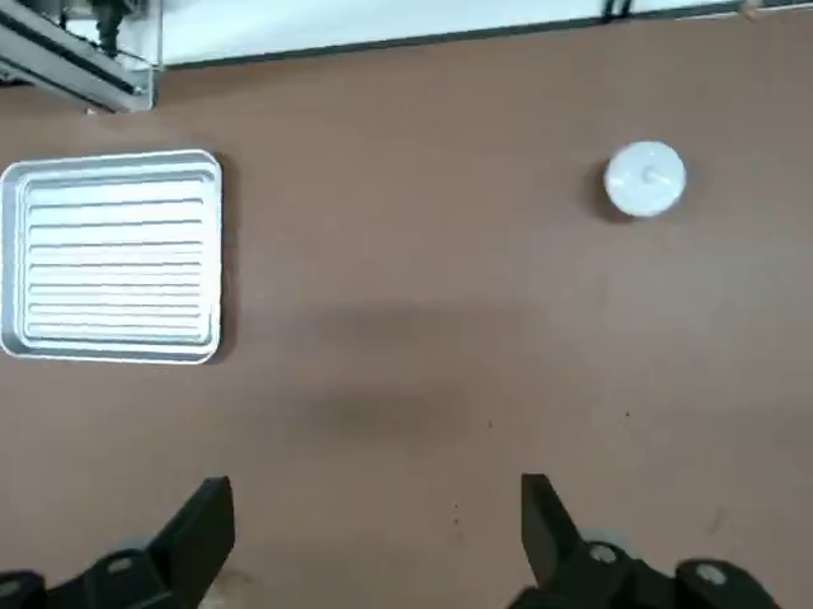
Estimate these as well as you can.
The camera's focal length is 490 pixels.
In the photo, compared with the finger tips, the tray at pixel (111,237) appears higher.
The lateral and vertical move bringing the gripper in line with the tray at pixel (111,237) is 0.285 metres to the left and 0.084 metres up.
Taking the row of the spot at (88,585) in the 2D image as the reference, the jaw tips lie above it.
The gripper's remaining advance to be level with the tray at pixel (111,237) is 0.335 metres.
